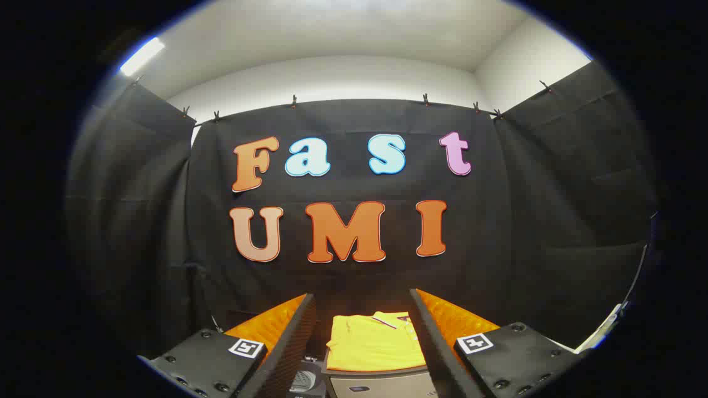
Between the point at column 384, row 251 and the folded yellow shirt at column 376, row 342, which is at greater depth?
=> It's the point at column 384, row 251.
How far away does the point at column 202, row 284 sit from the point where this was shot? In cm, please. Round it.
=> Somewhere near 81 cm.
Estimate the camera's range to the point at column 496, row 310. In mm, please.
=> I'd estimate 920 mm.
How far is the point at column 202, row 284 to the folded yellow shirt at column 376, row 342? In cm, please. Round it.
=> They're about 99 cm apart.
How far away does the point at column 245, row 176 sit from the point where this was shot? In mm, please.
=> It's about 1028 mm away.
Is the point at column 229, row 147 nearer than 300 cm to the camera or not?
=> Yes
